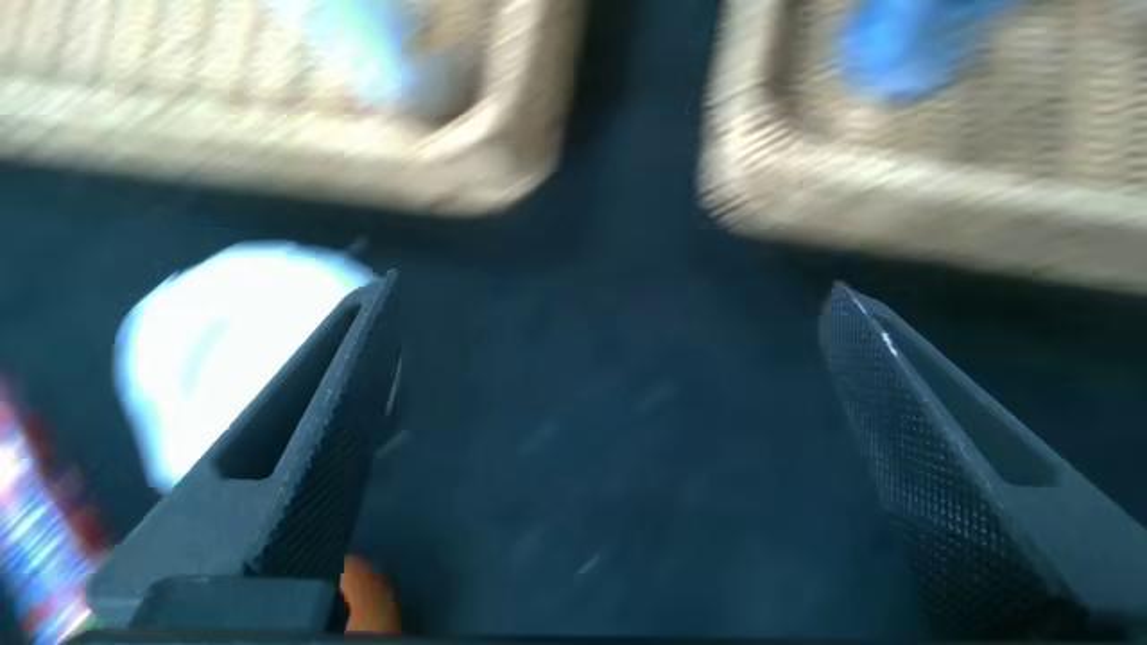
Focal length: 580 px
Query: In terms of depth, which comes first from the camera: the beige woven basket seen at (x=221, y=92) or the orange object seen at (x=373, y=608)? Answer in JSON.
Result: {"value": "orange object"}
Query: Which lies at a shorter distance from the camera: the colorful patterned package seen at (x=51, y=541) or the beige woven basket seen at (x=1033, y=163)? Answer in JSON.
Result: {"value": "beige woven basket"}
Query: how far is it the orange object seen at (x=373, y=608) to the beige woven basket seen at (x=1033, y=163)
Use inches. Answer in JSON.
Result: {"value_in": 12.2}
